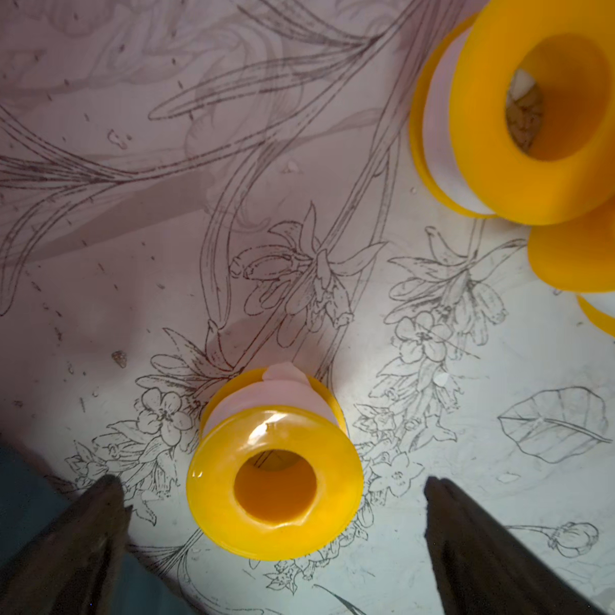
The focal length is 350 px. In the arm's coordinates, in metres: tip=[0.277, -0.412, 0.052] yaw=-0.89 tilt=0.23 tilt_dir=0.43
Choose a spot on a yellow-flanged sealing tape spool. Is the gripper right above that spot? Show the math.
Yellow-flanged sealing tape spool: pixel (302, 511)
Spot straight below the gripper: (272, 415)
Gap right in the picture ≈ 0.008 m
Gap up in the picture ≈ -0.018 m
Picture right, in the arm's axes = (cos(yaw), sin(yaw)) = (cos(-0.89), sin(-0.89)) = (0.629, -0.777)
Picture up, in the arm's axes = (-sin(yaw), cos(yaw)) = (0.777, 0.629)
Move = gap right * picture right + gap up * picture up = 0.008 * (0.629, -0.777) + (-0.018) * (0.777, 0.629) = (-0.009, -0.018) m
New position = tip + move = (0.277, -0.412) + (-0.009, -0.018) = (0.268, -0.430) m
Distance to move = sqrt((-0.009)^2 + (-0.018)^2) = 0.02012 m
Lined up (within 0.02 m)? 0.02012 >= 0.02, so no
